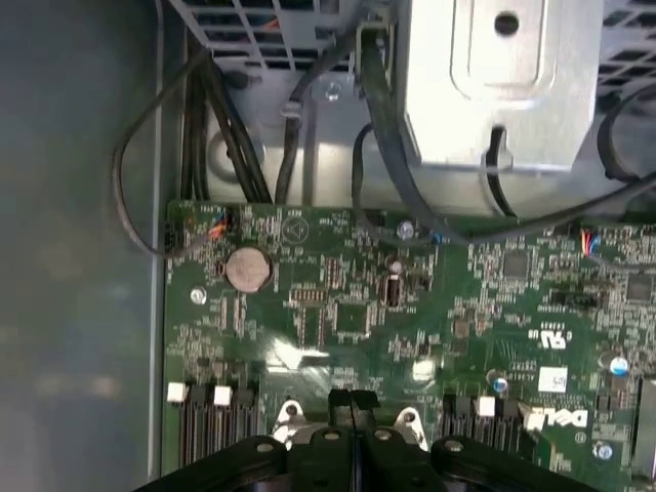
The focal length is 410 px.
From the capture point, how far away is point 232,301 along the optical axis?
7.57 inches

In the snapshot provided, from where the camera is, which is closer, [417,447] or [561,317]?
[417,447]

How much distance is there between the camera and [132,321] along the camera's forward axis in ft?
0.557

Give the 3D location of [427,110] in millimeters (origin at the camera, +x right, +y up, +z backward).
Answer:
(26, 36, -103)

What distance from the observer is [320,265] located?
19.0 centimetres

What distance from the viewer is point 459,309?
0.190 meters

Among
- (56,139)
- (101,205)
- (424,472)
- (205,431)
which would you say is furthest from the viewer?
(205,431)

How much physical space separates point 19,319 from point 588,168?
0.776 feet

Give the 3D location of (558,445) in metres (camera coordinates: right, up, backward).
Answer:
(0.112, -0.093, -0.194)

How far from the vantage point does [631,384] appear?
0.191 meters

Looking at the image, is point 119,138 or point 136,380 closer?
point 119,138

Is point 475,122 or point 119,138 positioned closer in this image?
point 475,122

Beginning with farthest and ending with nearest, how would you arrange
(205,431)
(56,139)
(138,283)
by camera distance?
1. (205,431)
2. (138,283)
3. (56,139)

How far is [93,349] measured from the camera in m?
0.142

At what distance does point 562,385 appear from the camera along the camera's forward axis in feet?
0.628

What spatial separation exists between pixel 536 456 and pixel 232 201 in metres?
0.180

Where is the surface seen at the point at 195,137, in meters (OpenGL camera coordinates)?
(-0.065, 0.057, -0.201)

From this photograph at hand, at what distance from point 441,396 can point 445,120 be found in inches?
5.44

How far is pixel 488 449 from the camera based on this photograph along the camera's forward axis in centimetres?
10.5

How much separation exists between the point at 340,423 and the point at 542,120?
10.3 cm

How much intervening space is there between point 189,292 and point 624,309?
20.5 centimetres

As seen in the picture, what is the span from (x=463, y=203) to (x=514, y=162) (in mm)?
97

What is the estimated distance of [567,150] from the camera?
103mm
